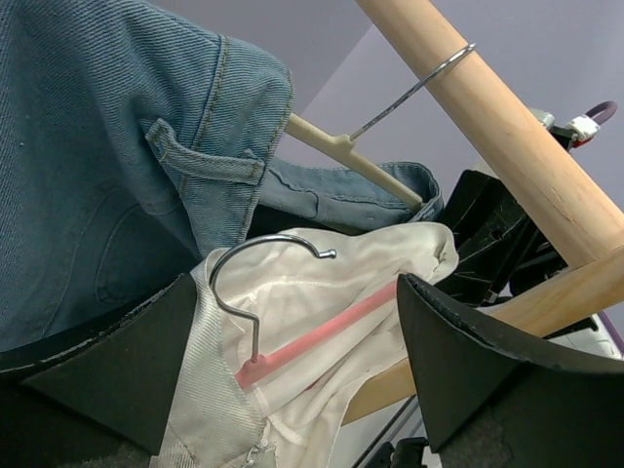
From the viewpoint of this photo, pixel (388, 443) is 761 mm away.
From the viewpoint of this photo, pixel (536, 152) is 166 mm away.
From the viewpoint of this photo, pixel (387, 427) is 796 mm away.
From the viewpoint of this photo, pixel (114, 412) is 86 mm away.
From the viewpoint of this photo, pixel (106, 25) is 131 mm away.
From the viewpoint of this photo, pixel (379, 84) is 876 mm away.
